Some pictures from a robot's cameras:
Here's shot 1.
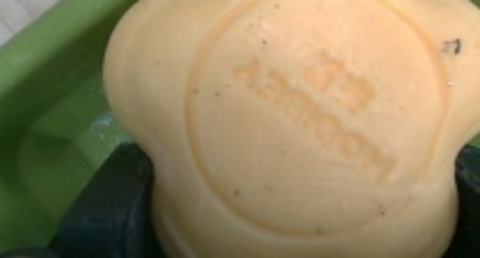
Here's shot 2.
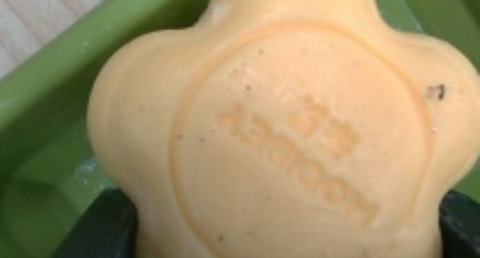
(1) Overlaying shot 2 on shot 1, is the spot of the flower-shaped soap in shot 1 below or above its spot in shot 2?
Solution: above
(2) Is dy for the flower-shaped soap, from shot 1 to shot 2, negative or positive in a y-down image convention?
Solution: positive
